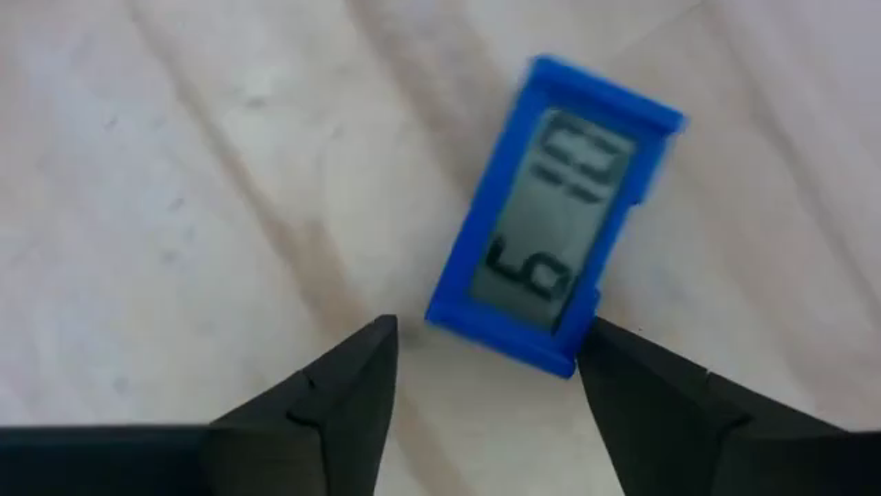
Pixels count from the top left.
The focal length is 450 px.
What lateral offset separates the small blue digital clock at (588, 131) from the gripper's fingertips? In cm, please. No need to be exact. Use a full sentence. The left/right gap between the gripper fingers and the small blue digital clock measures 2 centimetres to the right.
